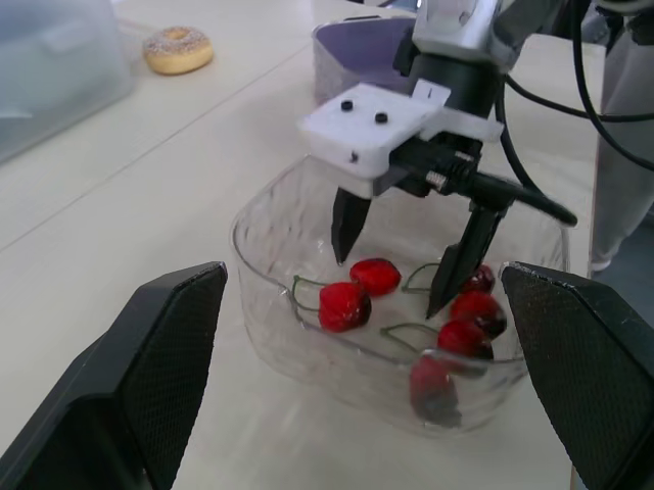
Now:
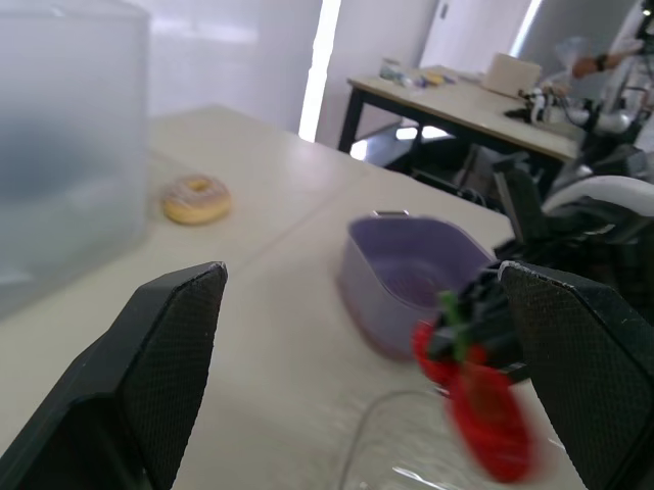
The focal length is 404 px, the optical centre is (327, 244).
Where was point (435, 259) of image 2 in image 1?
hidden
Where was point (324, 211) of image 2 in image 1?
[308, 47]
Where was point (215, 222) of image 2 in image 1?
[198, 69]
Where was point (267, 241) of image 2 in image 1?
[249, 77]
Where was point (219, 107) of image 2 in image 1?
out of view
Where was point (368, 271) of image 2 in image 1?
[329, 59]
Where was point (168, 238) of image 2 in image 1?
[155, 87]
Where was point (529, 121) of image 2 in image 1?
out of view
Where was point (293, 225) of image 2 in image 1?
[276, 61]
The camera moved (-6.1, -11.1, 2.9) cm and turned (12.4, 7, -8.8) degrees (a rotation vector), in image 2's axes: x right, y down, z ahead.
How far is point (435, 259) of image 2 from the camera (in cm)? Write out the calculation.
Match in image 1: hidden, so can't triangulate
Depth by eye ~ 47.7 cm
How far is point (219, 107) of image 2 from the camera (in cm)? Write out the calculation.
Match in image 1: out of view, so can't triangulate
Depth by eye ~ 83.0 cm
